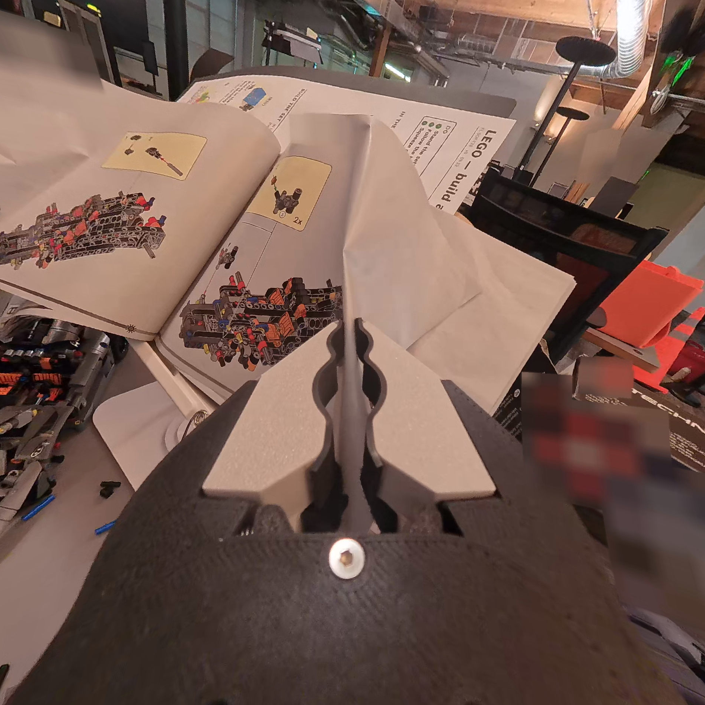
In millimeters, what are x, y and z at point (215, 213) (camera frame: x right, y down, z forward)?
(-107, -108, 233)

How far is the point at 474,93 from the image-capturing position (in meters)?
0.241

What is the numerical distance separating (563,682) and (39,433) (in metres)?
0.409

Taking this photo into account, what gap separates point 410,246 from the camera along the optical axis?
0.168 m

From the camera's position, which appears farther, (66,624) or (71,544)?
(71,544)

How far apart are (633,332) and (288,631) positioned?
5.248 ft

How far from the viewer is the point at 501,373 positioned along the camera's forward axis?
172 millimetres

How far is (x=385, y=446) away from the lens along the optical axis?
7.3 centimetres

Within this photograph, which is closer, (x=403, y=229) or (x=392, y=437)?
(x=392, y=437)

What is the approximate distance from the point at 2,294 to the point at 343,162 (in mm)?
470

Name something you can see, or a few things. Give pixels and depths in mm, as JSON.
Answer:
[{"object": "booklet", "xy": [233, 241], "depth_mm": 231}, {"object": "poster board", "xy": [450, 122], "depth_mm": 238}]

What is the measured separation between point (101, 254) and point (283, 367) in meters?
0.213

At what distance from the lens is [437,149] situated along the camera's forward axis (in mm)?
234

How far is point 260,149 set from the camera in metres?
0.245

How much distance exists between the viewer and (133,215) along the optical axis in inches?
8.90

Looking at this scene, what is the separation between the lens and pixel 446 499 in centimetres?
6.3

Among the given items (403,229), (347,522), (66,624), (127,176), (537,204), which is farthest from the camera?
(537,204)

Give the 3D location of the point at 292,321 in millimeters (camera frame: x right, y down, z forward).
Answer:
(-40, -20, 195)
